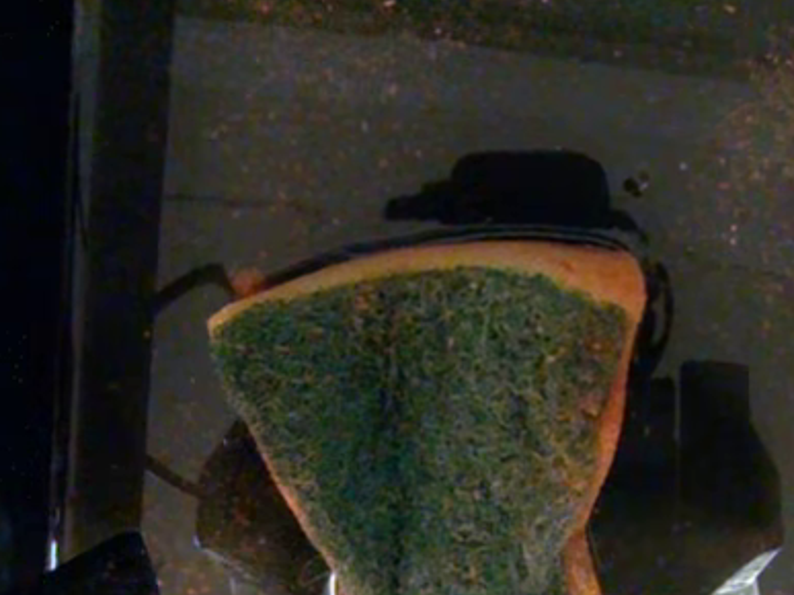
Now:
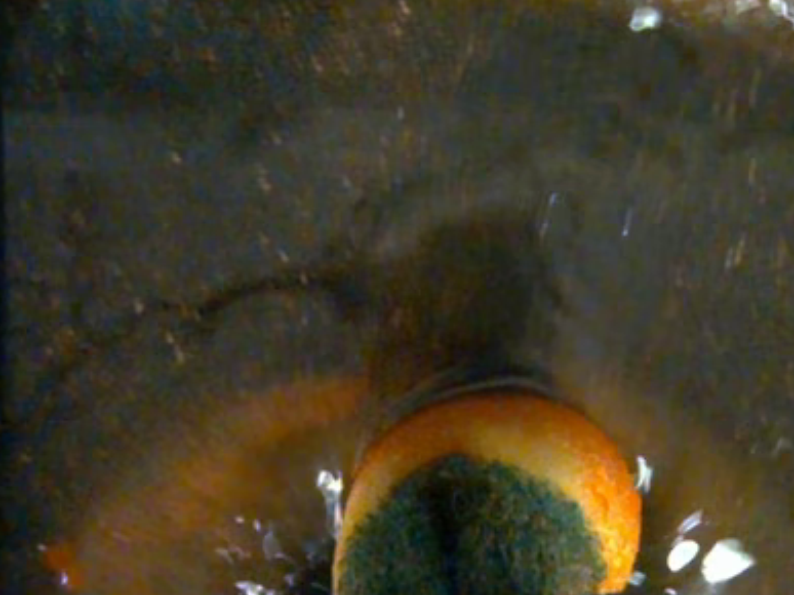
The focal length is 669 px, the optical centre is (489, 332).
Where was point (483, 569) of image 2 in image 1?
on the gripper
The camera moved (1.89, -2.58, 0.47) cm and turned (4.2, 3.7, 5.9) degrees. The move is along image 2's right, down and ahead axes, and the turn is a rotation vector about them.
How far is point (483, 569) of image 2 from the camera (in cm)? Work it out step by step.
In image 1: it moves with the camera, so can't triangulate
Estimated depth ~ 7.7 cm
